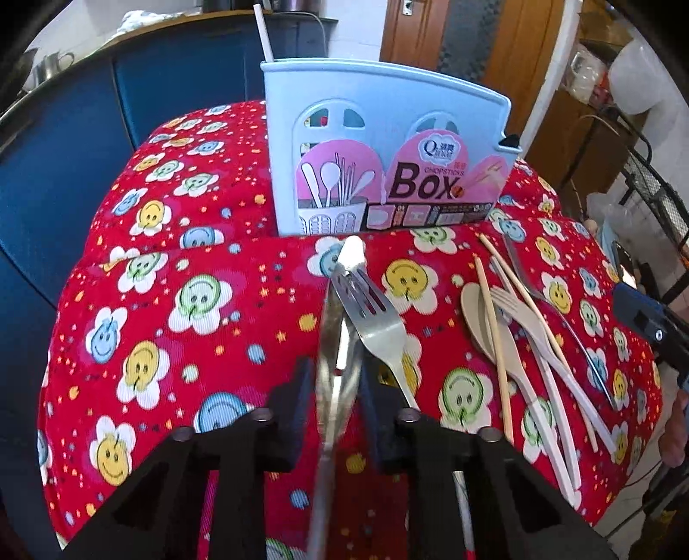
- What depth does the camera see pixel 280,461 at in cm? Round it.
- 7 centimeters from the camera.
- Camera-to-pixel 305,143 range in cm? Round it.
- Somewhere near 12 centimeters.
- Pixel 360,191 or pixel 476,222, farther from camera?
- pixel 476,222
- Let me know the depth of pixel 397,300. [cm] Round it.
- That's 15 centimeters.
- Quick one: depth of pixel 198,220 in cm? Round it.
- That's 19 centimeters.
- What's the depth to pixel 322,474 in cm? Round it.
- Roughly 10 centimeters from the viewpoint.
